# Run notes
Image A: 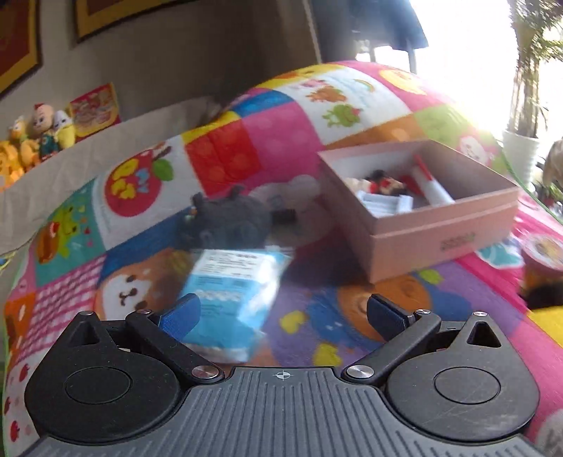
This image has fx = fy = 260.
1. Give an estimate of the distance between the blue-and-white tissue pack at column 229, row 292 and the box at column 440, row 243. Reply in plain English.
Looks like 7.6 inches.
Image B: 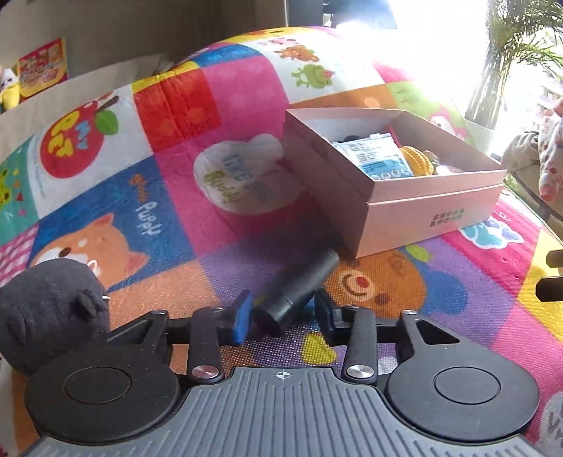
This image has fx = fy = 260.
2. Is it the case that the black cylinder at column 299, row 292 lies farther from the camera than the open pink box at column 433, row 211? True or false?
false
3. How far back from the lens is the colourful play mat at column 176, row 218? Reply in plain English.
Roughly 9.9 inches.
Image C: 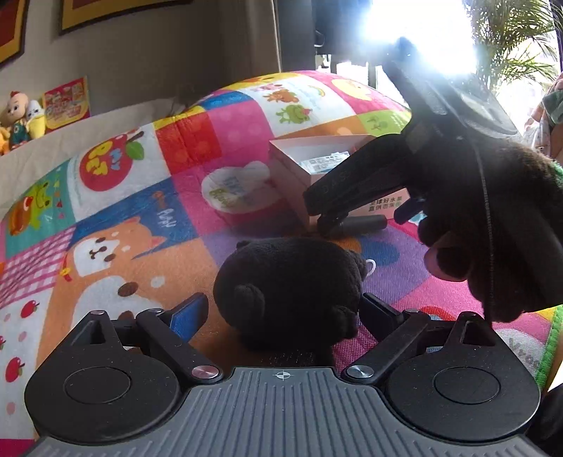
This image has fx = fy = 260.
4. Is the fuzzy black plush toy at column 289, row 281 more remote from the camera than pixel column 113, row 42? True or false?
false
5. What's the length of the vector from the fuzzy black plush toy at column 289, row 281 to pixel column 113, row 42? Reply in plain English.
Estimated: 54.7 inches.
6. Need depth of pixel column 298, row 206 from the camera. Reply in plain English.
Estimated at 12.5 inches.
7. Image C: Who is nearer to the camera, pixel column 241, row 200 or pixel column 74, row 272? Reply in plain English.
Pixel column 74, row 272 is closer.
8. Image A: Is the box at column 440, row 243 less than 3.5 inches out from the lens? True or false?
false
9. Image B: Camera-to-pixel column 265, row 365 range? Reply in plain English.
5.4 inches.
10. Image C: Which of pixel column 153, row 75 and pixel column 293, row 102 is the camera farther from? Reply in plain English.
Pixel column 153, row 75, I'd say.
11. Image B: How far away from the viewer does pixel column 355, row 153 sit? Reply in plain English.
Roughly 9.2 inches from the viewpoint.
